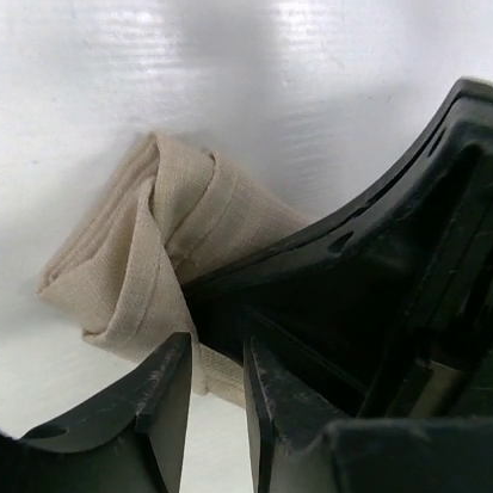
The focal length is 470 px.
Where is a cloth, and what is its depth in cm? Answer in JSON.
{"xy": [179, 213], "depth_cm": 15.8}
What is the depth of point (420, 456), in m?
0.03
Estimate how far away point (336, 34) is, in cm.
17.6
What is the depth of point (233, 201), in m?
0.16
